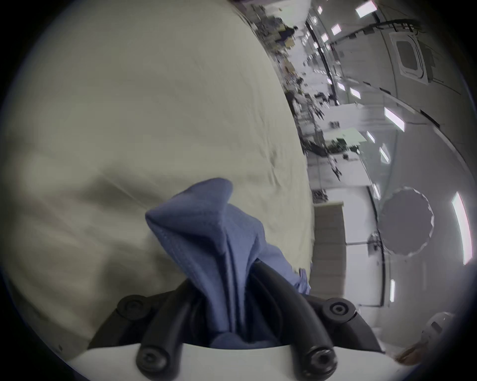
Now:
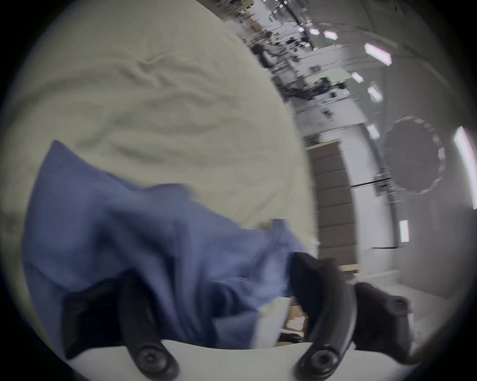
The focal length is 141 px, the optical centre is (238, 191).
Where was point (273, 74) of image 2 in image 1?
[296, 124]
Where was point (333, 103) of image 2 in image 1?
[344, 163]
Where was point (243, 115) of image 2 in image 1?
[290, 196]
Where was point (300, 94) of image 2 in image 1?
[316, 150]
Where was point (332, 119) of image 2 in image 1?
[339, 179]
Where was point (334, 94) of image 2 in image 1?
[346, 156]
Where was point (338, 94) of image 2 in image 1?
[350, 155]
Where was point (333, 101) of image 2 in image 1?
[344, 161]
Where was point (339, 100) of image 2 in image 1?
[350, 161]
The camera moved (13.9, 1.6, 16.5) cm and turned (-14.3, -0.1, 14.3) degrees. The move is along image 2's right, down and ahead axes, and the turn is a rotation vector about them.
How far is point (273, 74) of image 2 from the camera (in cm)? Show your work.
Same point in image 1: (296, 124)
Lens distortion: too large to triangulate
Depth by eye ≈ 297.1 cm
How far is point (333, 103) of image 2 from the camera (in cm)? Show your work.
Same point in image 1: (344, 163)
Lens distortion: too large to triangulate
Depth by eye ≈ 246.9 cm
